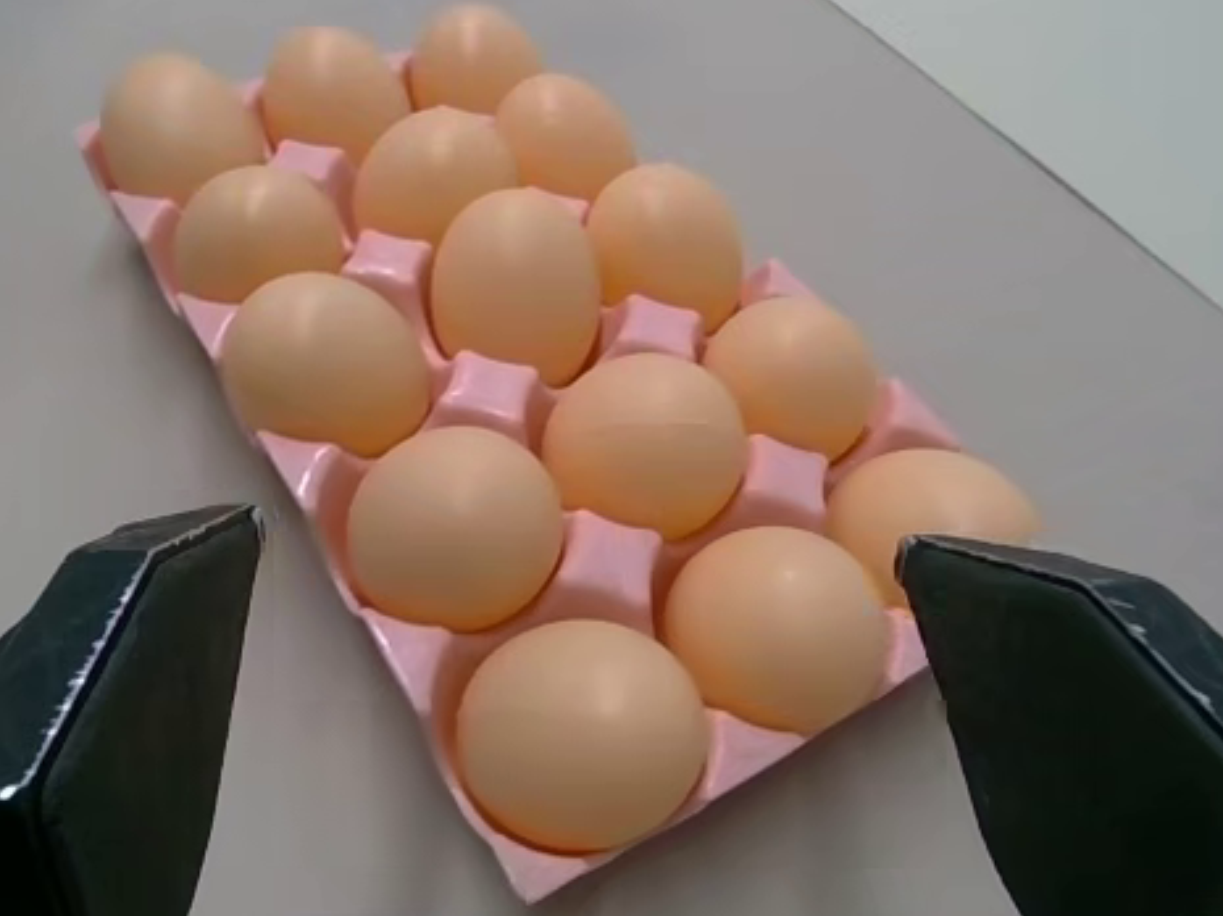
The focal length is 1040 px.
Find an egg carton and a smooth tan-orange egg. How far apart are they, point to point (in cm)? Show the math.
Egg carton: pixel (616, 569), depth ≈ 19.4 cm
Smooth tan-orange egg: pixel (177, 122), depth ≈ 26.3 cm
Gap across the image ≈ 15.1 cm
Depth gap = 26.3 - 19.4 = 6.9 cm
Distance = √(gap across the image² + depth gap²) = √(15.1² + 6.9²) = 16.6 cm
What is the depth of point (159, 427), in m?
0.25
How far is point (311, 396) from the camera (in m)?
0.21
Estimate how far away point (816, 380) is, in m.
0.22
